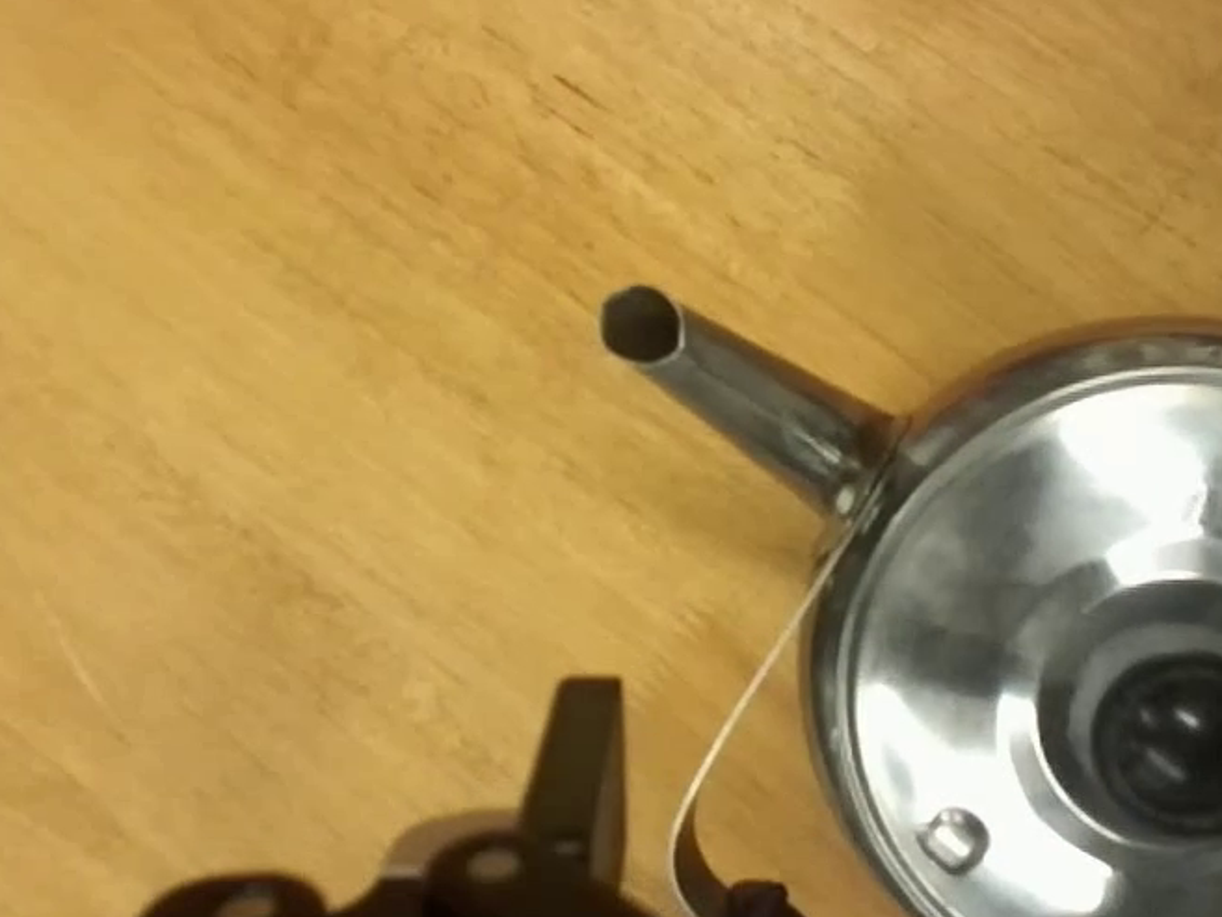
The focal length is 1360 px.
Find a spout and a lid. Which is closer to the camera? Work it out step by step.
Spout: pixel (759, 402), depth ≈ 21.8 cm
Lid: pixel (992, 553), depth ≈ 19.3 cm
Depths: 19.3 < 21.8
Closer to the camera: lid
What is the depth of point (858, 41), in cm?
26.6
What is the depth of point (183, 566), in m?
0.305
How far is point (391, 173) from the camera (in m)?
0.285
